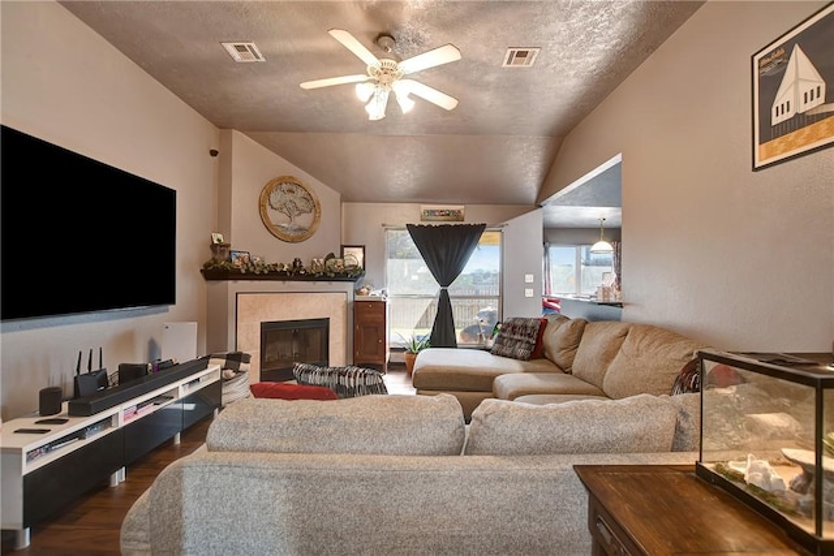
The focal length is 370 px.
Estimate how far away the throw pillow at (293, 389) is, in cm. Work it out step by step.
Edges: (250, 390), (334, 392)
True size ≈ 33.4 cm
Size in pixels = sqrt((334 - 250)^2 + (392 - 390)^2) = 84 px
Distance from the camera = focal length * true size / size in pixels = 370 * 33.4 / 84 = 147.1 cm
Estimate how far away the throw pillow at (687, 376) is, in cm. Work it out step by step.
Edges: (694, 357), (694, 393)
True size ≈ 16.8 cm
Size in pixels = 393 - 357 = 36 px
Distance from the camera = focal length * true size / size in pixels = 370 * 16.8 / 36 = 172.7 cm
